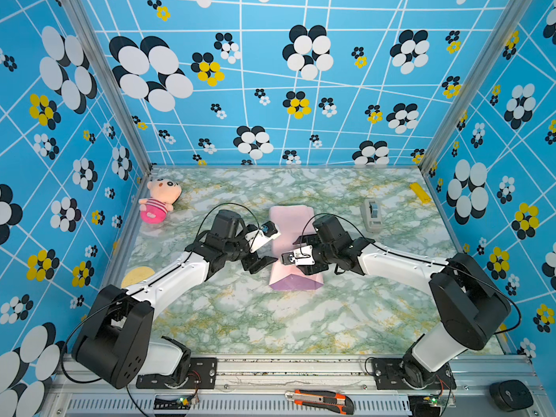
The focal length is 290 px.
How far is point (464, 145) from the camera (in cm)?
102.6
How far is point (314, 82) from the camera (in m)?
0.98
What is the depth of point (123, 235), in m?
1.08
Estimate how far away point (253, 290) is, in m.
0.90
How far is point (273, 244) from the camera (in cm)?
92.1
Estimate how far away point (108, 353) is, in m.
0.43
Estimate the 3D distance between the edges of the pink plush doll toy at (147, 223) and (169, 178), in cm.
17.5
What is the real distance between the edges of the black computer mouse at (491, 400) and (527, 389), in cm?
9.6
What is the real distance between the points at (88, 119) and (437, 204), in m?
1.29
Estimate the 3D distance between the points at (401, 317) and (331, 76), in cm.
78.1
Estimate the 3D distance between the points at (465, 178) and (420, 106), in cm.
29.9
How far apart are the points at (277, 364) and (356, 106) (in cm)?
87.8
